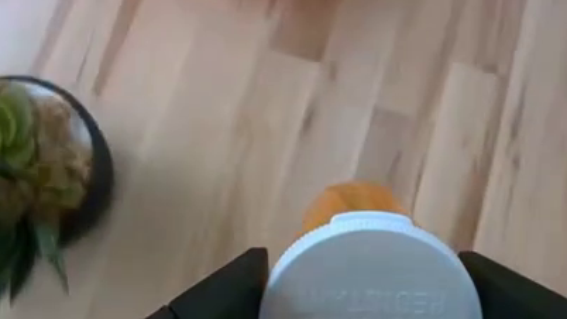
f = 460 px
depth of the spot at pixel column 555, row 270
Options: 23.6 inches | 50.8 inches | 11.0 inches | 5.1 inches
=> 11.0 inches
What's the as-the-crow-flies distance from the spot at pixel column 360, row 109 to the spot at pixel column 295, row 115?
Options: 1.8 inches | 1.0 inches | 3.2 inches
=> 1.8 inches
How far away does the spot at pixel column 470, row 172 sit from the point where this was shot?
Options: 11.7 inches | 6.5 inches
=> 11.7 inches
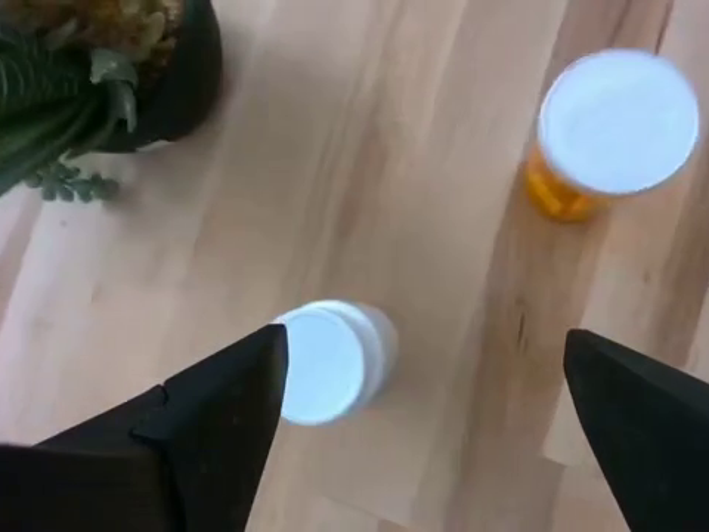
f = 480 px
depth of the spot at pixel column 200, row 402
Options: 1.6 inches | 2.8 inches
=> 2.8 inches
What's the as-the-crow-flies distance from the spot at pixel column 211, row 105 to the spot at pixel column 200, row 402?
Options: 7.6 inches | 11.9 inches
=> 7.6 inches
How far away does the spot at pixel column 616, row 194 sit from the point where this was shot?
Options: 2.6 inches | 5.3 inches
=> 5.3 inches
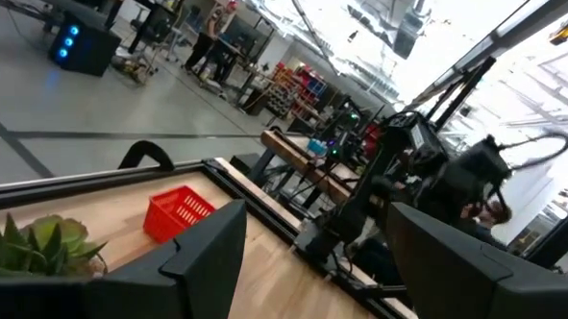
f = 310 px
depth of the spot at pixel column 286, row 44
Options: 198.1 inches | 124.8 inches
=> 198.1 inches
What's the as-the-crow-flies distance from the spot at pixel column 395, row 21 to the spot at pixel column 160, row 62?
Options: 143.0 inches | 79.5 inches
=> 143.0 inches
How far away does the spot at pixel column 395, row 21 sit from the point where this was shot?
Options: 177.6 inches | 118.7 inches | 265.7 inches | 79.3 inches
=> 177.6 inches
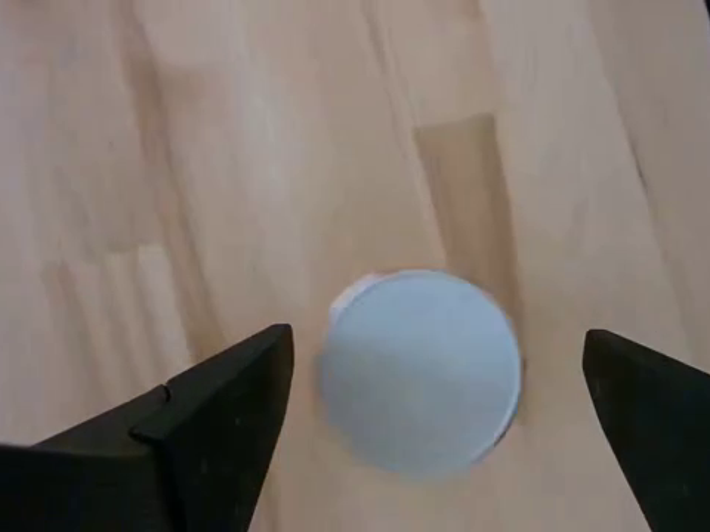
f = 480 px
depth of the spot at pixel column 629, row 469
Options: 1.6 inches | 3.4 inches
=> 3.4 inches
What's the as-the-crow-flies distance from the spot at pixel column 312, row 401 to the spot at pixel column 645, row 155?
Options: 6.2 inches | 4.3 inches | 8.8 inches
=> 6.2 inches
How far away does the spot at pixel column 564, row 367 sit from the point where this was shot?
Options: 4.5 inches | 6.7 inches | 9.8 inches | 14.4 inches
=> 6.7 inches
